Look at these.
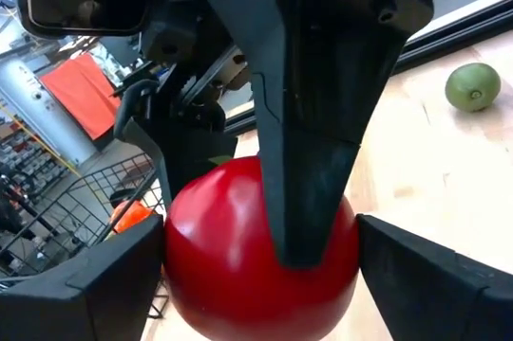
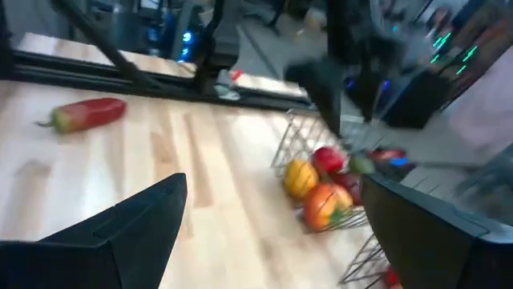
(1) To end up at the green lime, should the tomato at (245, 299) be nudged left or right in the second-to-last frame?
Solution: Right.
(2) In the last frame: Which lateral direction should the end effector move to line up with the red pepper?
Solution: Left.
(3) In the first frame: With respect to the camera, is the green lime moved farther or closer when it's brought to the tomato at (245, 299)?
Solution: Closer.
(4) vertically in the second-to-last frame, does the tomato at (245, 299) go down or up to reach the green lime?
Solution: Up.
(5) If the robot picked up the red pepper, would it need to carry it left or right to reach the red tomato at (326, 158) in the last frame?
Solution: Right.
